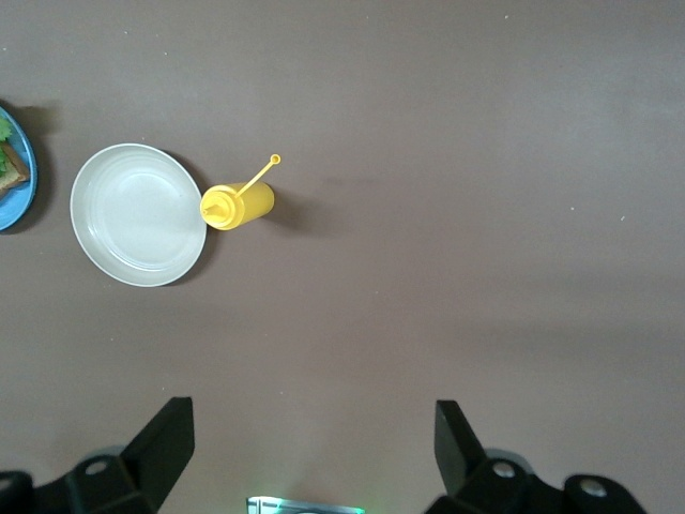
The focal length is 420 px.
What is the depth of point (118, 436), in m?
0.680
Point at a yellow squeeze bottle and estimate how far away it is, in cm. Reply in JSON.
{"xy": [241, 203], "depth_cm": 43.9}
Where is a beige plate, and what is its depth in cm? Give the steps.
Pixel: (139, 214)
Endpoints: (138, 144), (138, 285)
Size in pixels = 285 - 144 = 141 px
Physical size ~ 19.7 cm
Depth = focal length * physical size / size in pixels = 420 * 19.7 / 141 = 58.7 cm
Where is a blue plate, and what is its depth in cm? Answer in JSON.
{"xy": [19, 189], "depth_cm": 59.5}
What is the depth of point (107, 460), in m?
0.110
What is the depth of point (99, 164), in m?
0.565
